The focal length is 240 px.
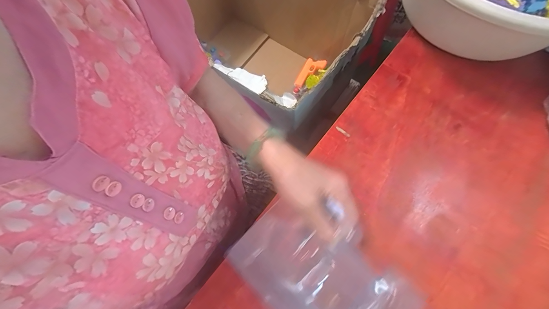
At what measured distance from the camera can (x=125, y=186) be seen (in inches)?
8.18

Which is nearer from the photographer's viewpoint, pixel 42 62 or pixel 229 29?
pixel 42 62

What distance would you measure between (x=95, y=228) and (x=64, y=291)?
0.190 ft

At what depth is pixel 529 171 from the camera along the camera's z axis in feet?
1.081

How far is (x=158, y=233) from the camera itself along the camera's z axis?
0.775 ft

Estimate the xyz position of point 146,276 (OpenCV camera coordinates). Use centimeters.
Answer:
(-12.4, 11.8, 23.1)

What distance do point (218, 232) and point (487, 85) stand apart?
18.87 inches

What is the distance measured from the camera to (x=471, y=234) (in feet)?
0.998

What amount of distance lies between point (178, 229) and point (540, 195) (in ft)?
1.522

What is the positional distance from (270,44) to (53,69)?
0.824 metres

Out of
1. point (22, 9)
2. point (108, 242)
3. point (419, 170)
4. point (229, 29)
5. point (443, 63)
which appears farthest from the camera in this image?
point (229, 29)

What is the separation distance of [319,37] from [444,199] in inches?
22.96

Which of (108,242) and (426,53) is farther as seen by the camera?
(426,53)

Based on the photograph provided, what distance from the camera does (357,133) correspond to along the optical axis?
350 millimetres

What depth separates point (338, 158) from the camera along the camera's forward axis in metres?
0.340

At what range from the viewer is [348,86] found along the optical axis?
2.707 ft

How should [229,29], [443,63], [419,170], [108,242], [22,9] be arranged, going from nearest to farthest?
1. [22,9]
2. [108,242]
3. [419,170]
4. [443,63]
5. [229,29]

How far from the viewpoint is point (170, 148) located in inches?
9.28

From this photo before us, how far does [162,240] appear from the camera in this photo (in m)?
0.240

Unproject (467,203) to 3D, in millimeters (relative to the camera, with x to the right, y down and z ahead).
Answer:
(256, 65, 315)

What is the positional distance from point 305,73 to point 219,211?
567 mm

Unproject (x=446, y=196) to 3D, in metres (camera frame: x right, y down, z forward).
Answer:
(0.231, 0.057, 0.318)

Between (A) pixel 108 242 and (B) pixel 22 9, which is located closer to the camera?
(B) pixel 22 9
